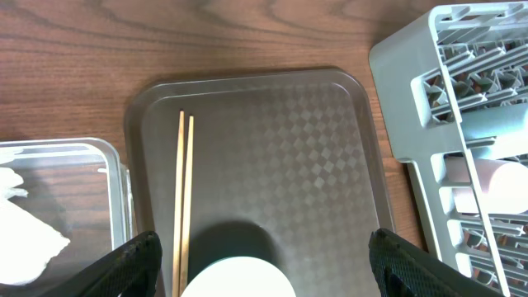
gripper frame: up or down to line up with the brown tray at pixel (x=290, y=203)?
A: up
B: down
B
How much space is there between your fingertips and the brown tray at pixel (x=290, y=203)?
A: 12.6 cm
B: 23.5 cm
B
